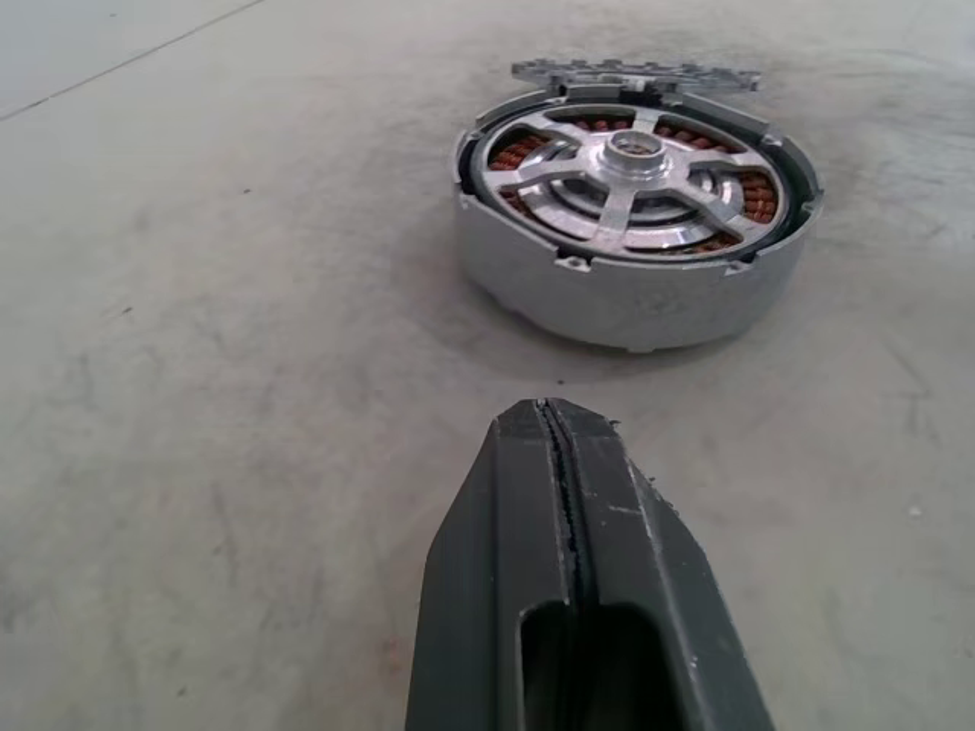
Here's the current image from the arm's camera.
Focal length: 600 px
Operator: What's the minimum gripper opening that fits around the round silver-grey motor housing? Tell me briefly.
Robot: About 8.0 centimetres.
